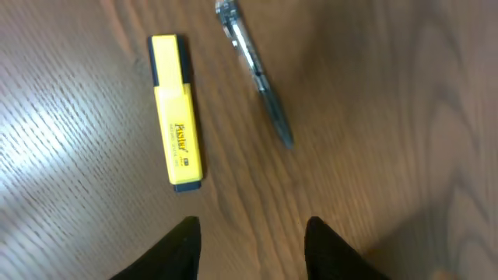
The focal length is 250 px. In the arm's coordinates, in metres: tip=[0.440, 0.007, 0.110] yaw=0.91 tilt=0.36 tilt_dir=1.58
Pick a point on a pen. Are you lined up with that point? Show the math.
Pen: pixel (274, 110)
Where the gripper would land: (207, 148)
Gap right in the image ≈ 0.056 m
Gap up in the image ≈ 0.030 m
Image right, in the arm's axes = (cos(yaw), sin(yaw)) = (cos(0.91), sin(0.91)) = (0.614, 0.790)
Image up, in the arm's axes = (-sin(yaw), cos(yaw)) = (-0.790, 0.614)
Move = gap right × image right + gap up × image up = 0.056 × (0.614, 0.790) + 0.030 × (-0.790, 0.614) = (0.011, 0.063) m
Target = tip + move = (0.440, 0.007) + (0.011, 0.063) = (0.451, 0.070) m
Distance to move = √(0.011² + 0.063²) = 0.064 m
Lined up (within 0.02 m)? 0.064 ≥ 0.02, so no
